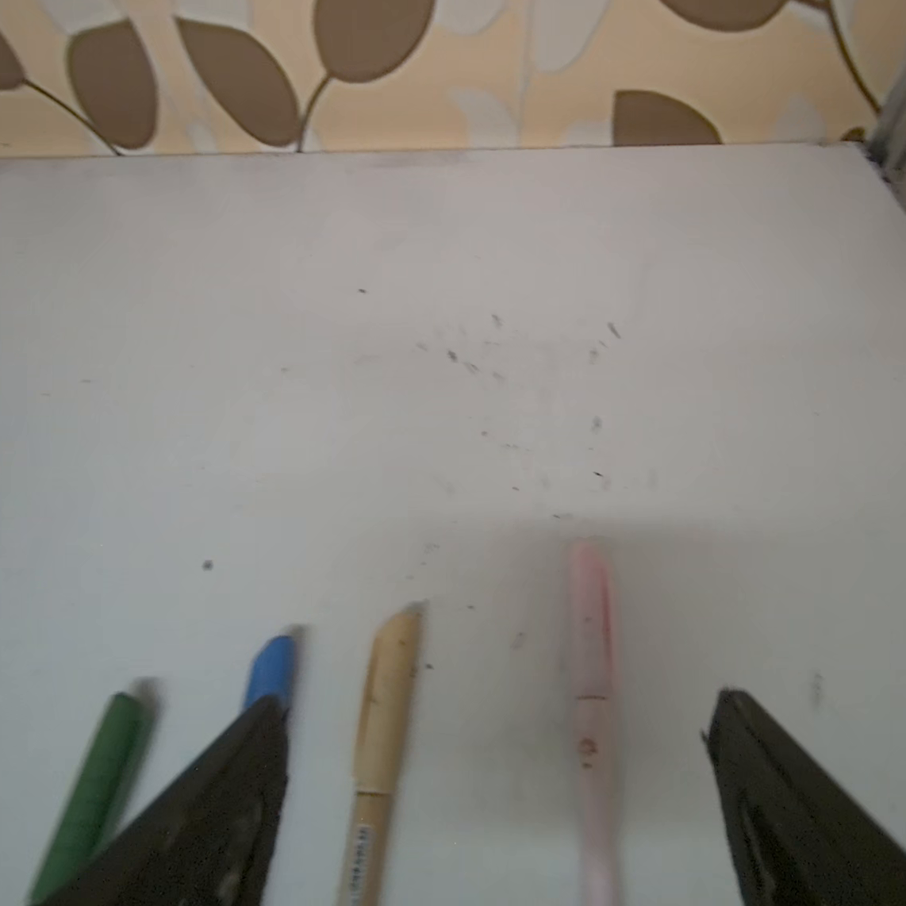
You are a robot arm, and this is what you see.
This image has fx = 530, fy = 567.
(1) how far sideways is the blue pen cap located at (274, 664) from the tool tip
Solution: 3.4 in to the left
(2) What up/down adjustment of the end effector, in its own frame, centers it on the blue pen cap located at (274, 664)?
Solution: 3.4 in down
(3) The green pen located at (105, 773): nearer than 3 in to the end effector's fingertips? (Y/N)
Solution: N
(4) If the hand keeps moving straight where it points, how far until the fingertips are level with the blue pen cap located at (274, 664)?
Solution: 3.3 in
